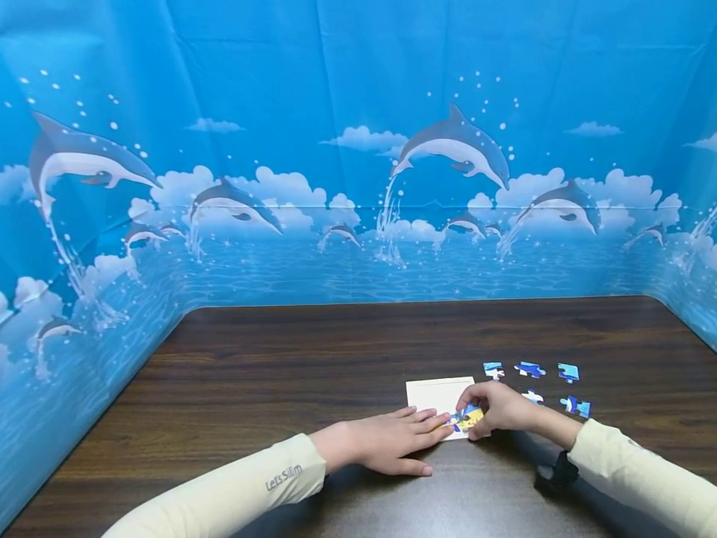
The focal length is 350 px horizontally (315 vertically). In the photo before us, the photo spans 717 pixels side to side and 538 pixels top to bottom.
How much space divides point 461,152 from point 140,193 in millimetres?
538

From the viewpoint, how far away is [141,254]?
2.225 ft

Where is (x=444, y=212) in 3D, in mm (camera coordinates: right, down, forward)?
(154, -113, 620)

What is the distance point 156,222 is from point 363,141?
0.407 metres

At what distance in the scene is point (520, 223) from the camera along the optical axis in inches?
24.05

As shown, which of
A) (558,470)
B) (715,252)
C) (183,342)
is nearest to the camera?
(558,470)

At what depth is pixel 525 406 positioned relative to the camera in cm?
39.9

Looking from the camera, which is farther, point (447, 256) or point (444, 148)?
point (447, 256)

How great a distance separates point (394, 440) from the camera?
420mm

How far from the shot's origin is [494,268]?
67.7cm

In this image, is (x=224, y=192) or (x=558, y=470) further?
(x=224, y=192)

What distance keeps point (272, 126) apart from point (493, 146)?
349mm

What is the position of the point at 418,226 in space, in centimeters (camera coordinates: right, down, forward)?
(11.1, -8.7, 64.5)

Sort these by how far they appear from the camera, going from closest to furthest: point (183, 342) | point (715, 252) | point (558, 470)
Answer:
point (558, 470) → point (715, 252) → point (183, 342)

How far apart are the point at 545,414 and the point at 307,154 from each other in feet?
1.756

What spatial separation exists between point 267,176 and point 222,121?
0.347 ft

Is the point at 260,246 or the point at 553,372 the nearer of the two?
the point at 553,372

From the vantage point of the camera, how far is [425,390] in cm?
96.9

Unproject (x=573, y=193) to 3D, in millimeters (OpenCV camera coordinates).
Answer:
(373, -148, 567)

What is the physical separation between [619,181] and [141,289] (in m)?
0.852

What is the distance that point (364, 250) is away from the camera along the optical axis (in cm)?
69.1

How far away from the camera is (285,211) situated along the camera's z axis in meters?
0.662

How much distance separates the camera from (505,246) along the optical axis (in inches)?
25.44
